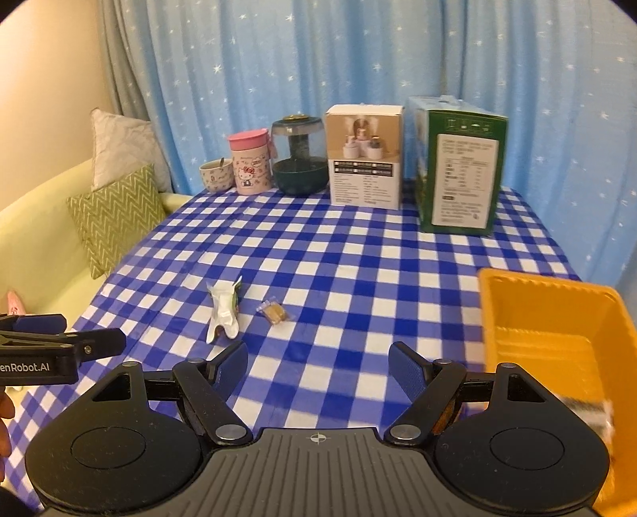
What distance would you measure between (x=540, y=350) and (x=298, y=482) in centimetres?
34.5

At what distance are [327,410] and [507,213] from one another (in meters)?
0.51

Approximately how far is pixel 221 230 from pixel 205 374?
478mm

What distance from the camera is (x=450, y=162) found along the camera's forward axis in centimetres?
38.3

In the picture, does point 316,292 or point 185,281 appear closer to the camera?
point 316,292

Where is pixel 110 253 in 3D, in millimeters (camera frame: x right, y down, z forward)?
(-849, -91, 1004)

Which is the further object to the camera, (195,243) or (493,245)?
(195,243)

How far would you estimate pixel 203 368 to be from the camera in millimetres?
89

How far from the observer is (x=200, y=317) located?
1.188ft

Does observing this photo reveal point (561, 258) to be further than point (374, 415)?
Yes

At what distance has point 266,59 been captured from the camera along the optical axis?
0.72 meters

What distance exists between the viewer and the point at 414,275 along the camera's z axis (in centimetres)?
38.6

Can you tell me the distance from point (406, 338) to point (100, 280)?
123.0 cm

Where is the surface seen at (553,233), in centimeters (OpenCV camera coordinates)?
(65.8, -11.8, 63.3)

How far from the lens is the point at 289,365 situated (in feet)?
0.98

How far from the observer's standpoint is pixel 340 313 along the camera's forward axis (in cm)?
34.9

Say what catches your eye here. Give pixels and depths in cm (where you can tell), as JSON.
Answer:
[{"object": "wrapped snack", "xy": [589, 414]}, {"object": "candy", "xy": [274, 312], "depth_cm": 34.7}, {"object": "packet", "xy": [223, 312], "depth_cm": 33.5}, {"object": "orange bin", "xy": [557, 338], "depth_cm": 26.9}]

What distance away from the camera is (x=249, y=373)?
0.29 m
